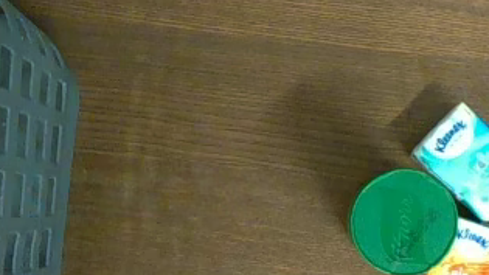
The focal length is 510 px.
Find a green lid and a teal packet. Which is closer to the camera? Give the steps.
Green lid: pixel (402, 219), depth ≈ 31.0 cm
Teal packet: pixel (461, 153), depth ≈ 36.0 cm
Comparison: 31.0 < 36.0
Closer: green lid
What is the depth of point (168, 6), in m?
0.40
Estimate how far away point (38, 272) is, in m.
0.36
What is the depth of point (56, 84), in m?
0.36
